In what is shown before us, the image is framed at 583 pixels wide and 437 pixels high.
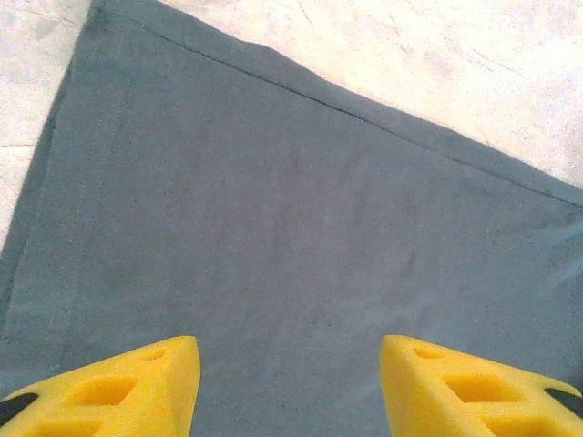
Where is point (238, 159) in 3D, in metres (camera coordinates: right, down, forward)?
(-0.024, -0.029, 0.176)

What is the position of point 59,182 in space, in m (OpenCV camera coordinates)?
(-0.094, -0.015, 0.147)

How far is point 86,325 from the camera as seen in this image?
0.152 meters

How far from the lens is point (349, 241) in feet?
0.659

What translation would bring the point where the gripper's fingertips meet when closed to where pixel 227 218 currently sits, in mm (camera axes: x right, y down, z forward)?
(-29, -36, 81)

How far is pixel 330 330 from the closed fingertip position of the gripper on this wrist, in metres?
0.110

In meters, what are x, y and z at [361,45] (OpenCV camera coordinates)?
(0.042, -0.099, 0.202)

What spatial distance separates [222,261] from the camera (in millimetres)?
173

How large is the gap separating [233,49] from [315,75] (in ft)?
0.148

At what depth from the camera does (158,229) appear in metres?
0.162

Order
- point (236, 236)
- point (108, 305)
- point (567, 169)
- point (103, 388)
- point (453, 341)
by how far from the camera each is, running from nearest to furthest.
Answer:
point (103, 388), point (108, 305), point (236, 236), point (453, 341), point (567, 169)

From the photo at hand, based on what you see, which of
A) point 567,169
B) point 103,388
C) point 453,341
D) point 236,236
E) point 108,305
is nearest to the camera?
point 103,388

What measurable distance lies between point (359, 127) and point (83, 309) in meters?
0.164

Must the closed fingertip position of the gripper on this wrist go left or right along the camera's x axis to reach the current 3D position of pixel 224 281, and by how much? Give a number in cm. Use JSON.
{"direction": "left", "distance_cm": 3.1}

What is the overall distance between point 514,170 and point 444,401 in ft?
0.803

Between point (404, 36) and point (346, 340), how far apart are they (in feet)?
0.597

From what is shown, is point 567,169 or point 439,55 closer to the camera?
point 439,55

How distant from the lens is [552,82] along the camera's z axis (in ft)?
0.877

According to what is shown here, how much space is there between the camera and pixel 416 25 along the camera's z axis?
21.7 centimetres

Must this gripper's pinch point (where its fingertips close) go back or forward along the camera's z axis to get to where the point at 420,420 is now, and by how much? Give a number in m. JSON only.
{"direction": "back", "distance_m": 0.024}

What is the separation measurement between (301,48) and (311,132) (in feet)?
0.144

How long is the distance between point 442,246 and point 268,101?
0.141 meters

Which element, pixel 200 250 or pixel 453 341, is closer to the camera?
pixel 200 250

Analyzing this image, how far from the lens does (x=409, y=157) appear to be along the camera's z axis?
216mm

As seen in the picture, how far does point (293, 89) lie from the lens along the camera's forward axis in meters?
0.186

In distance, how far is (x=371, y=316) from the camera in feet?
0.680

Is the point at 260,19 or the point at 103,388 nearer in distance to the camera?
the point at 103,388
